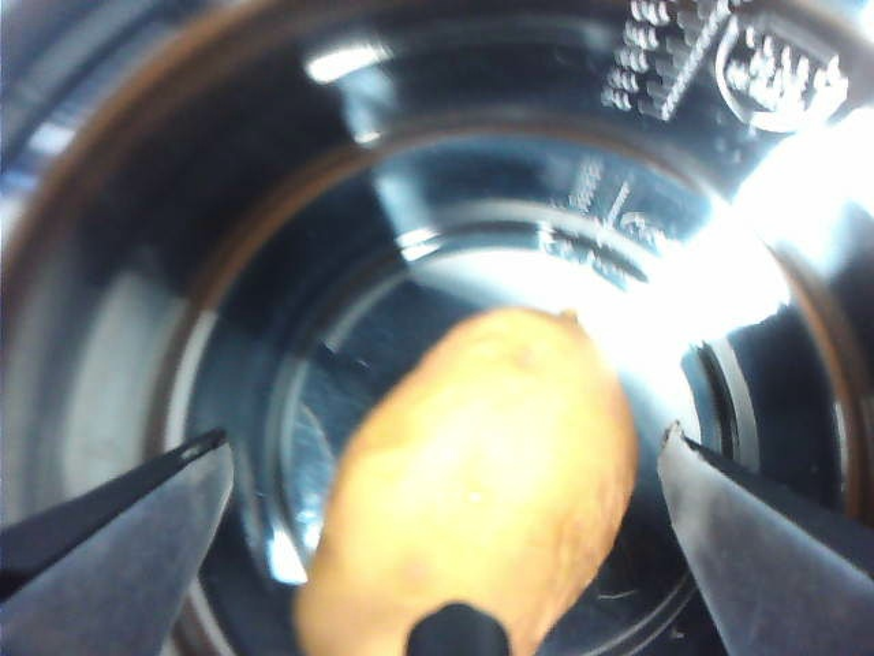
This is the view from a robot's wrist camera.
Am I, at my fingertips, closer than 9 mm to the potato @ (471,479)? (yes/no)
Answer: no
